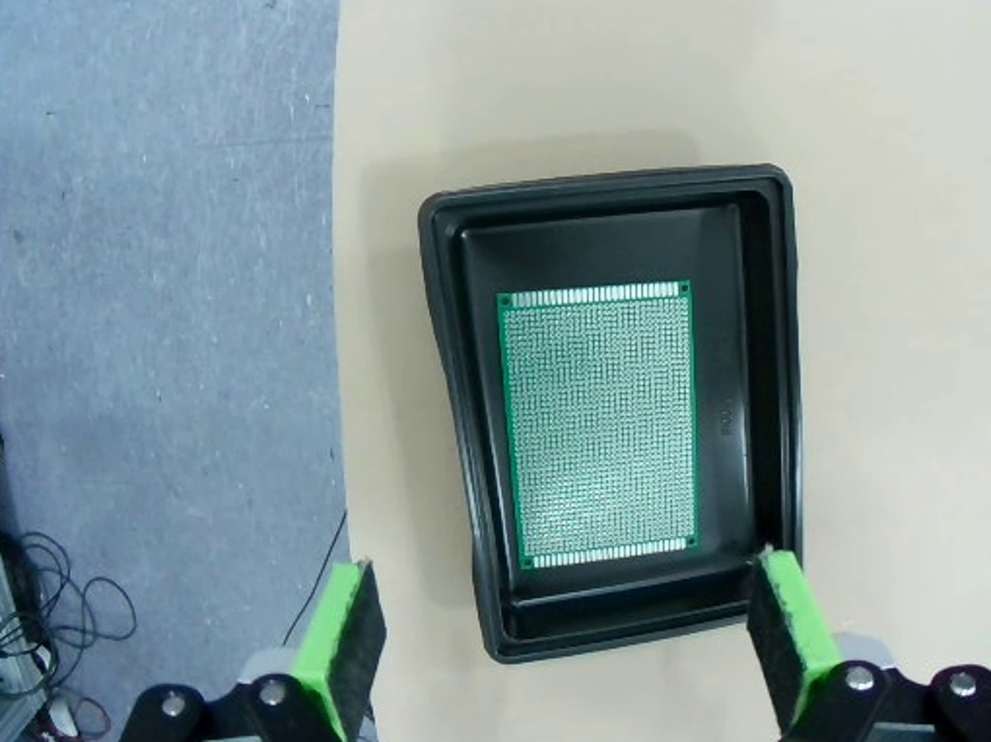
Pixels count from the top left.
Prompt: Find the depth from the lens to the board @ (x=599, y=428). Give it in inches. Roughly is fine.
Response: 11in

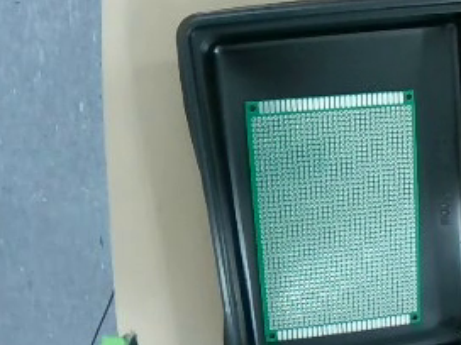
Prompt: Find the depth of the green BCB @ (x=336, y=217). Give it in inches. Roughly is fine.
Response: 11in

